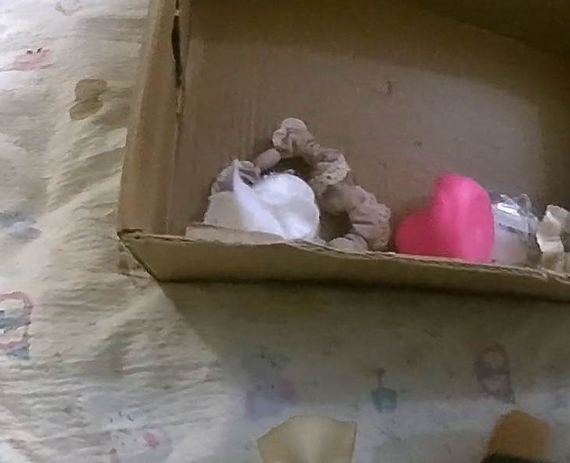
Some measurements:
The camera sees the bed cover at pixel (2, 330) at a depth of 6.1 inches.
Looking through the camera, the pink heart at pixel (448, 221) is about 7.3 inches away.
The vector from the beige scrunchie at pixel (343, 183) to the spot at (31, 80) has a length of 7.1 inches.
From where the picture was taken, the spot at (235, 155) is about 8.6 inches away.
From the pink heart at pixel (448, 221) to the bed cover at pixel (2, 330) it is 7.0 inches.
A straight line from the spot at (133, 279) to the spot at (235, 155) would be 2.9 inches long.
